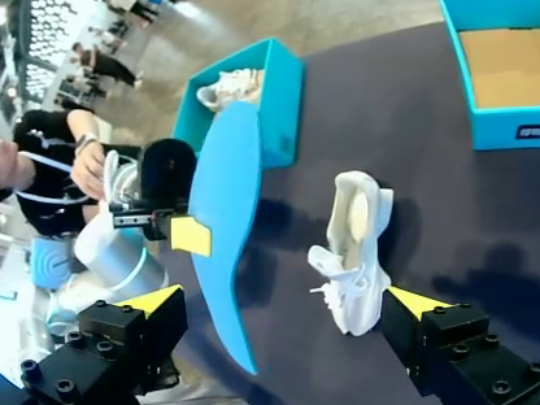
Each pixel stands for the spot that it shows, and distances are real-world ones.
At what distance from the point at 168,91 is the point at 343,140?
3329 mm

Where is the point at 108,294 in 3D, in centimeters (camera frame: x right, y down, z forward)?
(-28.8, 16.4, 40.6)

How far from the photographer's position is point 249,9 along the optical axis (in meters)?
2.457

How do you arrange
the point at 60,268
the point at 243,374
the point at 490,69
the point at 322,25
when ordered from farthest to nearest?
the point at 60,268 → the point at 322,25 → the point at 243,374 → the point at 490,69

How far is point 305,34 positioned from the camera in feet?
5.974

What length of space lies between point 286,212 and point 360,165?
20.3 cm

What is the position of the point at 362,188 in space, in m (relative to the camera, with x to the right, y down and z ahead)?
(0.152, -0.022, 0.429)

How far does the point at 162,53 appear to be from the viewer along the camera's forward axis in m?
3.858

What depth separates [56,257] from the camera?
7.221ft

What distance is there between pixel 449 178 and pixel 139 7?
6929 millimetres

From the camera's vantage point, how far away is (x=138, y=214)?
262 millimetres

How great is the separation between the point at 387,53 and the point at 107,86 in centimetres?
681.7

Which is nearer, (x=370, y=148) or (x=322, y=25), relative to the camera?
(x=370, y=148)

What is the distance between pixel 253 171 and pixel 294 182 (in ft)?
1.517

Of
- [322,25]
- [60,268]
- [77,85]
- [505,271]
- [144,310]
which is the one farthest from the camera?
[77,85]

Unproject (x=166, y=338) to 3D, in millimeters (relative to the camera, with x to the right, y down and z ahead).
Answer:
(-41, 54, 93)

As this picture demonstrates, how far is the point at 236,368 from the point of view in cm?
64.2

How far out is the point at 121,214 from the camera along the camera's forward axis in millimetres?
258

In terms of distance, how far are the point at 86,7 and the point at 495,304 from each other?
25.967 feet

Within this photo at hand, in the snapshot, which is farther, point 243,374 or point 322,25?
point 322,25

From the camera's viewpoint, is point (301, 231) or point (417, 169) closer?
point (417, 169)

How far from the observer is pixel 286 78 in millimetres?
626

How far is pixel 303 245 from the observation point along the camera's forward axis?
58.9cm
